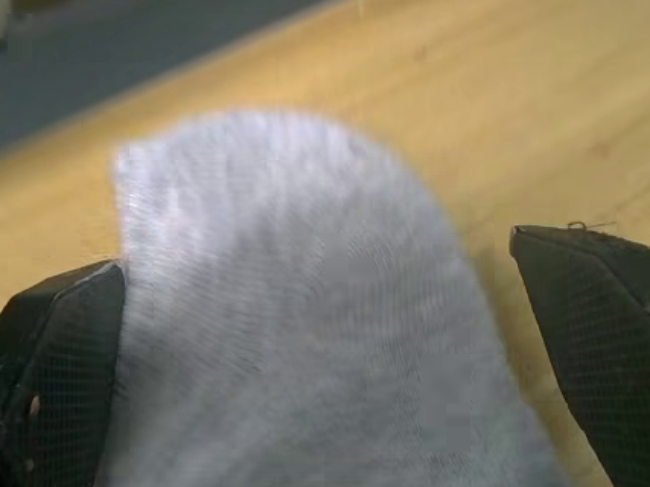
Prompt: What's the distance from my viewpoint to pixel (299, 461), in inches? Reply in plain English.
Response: From the lens, pixel (299, 461) is about 3.5in away.

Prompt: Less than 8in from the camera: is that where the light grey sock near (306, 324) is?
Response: Yes

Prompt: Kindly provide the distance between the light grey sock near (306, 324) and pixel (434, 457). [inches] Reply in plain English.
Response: distance from the light grey sock near (306, 324) to pixel (434, 457) is roughly 1.1in

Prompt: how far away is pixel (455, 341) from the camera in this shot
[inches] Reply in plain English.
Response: The distance between the lens and pixel (455, 341) is 3.8in.

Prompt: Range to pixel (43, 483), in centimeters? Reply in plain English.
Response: Along the camera's viewing axis, pixel (43, 483) is 6.6cm out.

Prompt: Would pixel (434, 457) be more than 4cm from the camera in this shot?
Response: Yes

